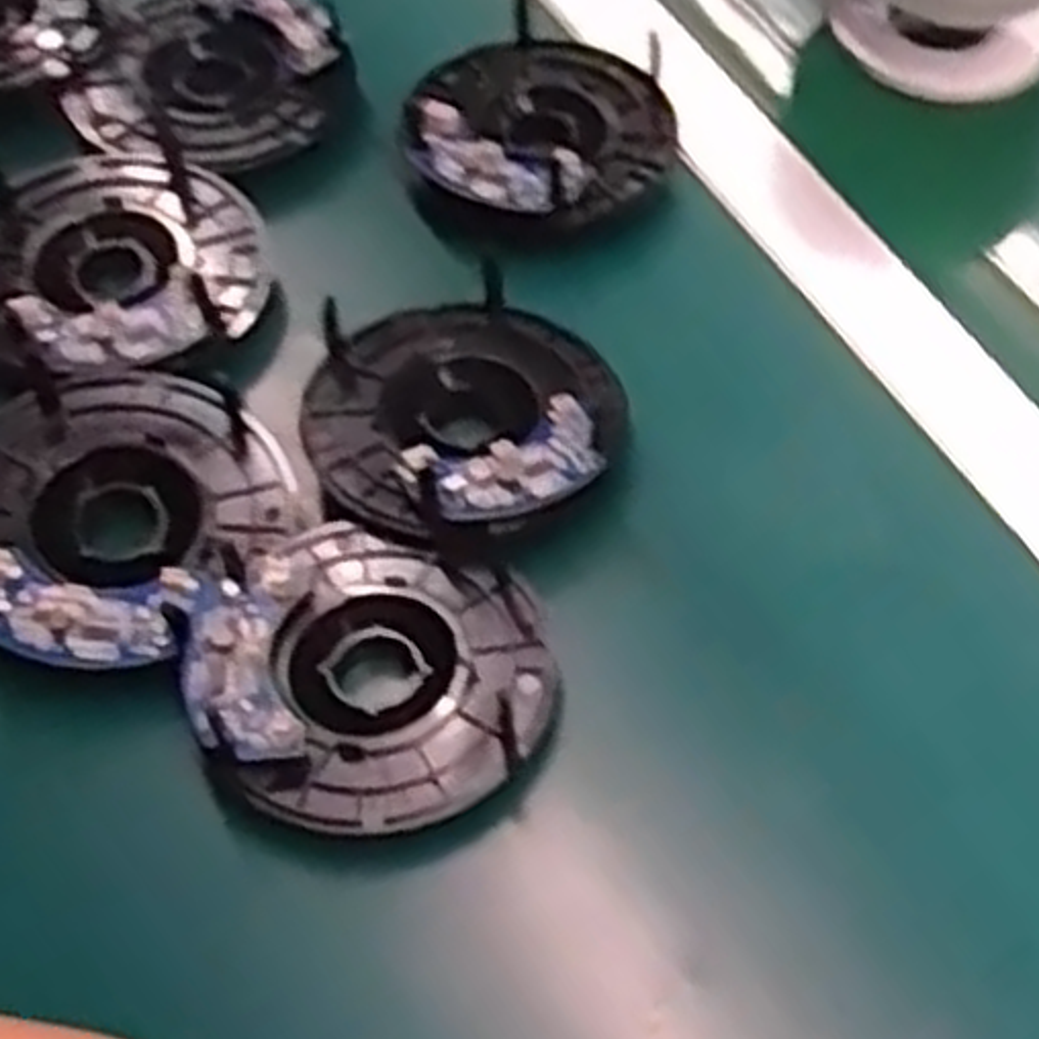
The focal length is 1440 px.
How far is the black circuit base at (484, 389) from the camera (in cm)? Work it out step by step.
Endpoints: (298, 417), (630, 415)
True size ≈ 10.7 cm
Apparent size = √((630 - 298)² + (417 - 415)²) = 332 px
Depth = focal length · true size / apparent size = 1440 · 10.7 / 332 = 46.4 cm
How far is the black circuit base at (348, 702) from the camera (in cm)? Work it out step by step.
Endpoints: (179, 681), (561, 681)
True size ≈ 11.1 cm
Apparent size = 561 - 179 = 382 px
Depth = focal length · true size / apparent size = 1440 · 11.1 / 382 = 41.8 cm
